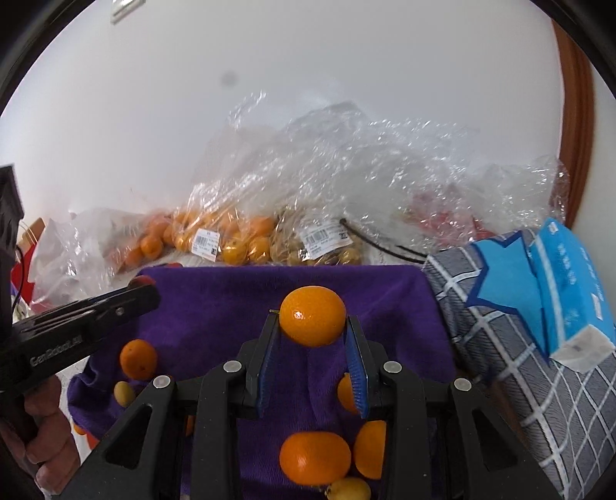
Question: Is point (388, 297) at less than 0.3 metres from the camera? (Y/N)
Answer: Y.

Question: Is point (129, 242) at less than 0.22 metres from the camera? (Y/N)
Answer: N.

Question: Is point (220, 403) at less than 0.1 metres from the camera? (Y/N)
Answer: Y.

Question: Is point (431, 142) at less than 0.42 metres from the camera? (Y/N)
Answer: Y.

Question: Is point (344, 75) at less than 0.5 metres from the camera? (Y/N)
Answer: Y.

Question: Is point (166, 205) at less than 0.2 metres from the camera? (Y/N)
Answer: N.

